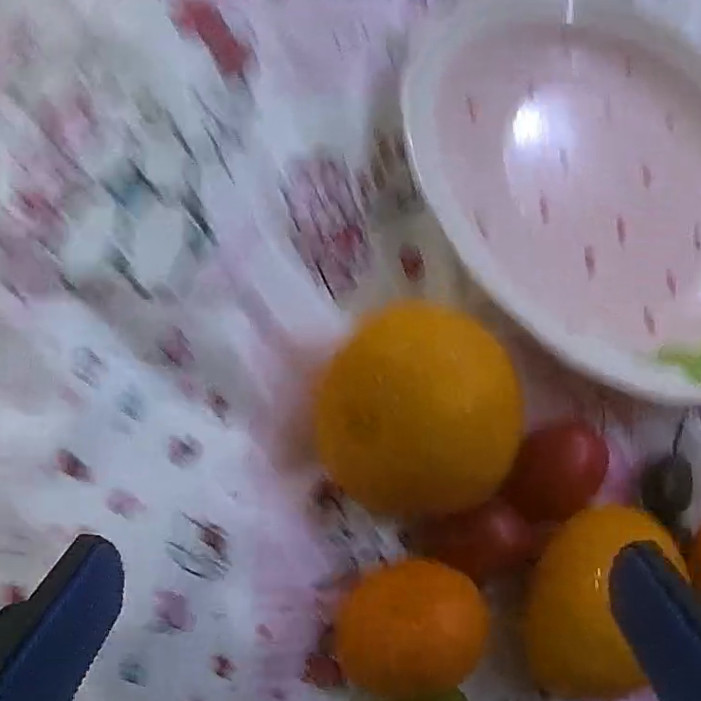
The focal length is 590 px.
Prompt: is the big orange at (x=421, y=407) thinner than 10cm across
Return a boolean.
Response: True

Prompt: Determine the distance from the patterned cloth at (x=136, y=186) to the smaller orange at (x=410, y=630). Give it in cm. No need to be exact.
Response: I get 16cm.

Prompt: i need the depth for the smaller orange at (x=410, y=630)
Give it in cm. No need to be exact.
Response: 15cm or so.

